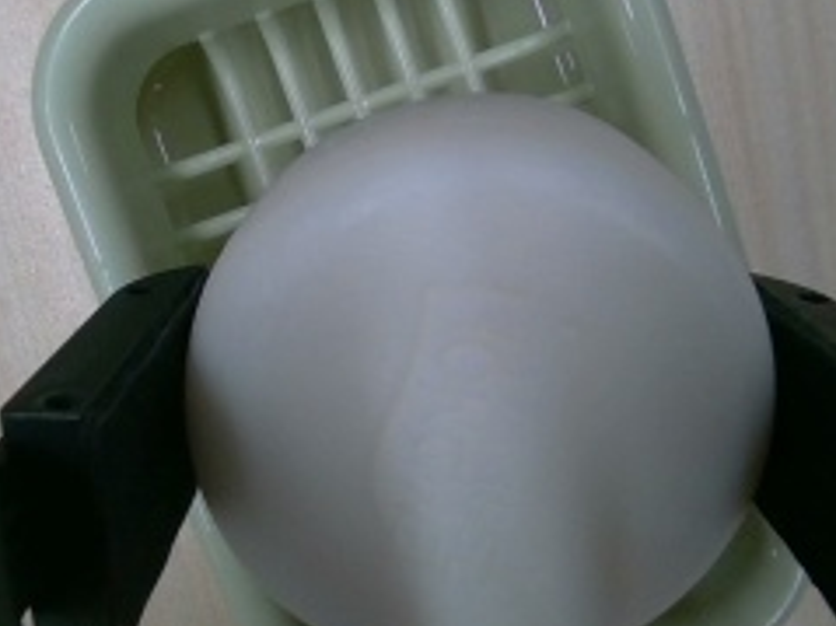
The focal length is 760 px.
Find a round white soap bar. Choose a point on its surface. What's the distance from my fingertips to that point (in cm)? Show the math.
Where the fingertips would meet: at (447, 302), depth: about 11.2 cm
Round white soap bar: at (484, 368), depth: about 6.9 cm
Forward = object depth - fingertip depth = 6.9 - 11.2 = -4.3 cm
Right of the fingertips: about 0.0 cm
Down from the fingertips: about 0.3 cm
Total distance = sqrt(forward^2 + right^2 + down^2) = sqrt((-4.3)^2 + 0.0^2 + 0.3^2) = 4.3 cm
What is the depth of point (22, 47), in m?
0.130
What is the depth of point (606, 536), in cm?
7.2
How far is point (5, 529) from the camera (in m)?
0.061
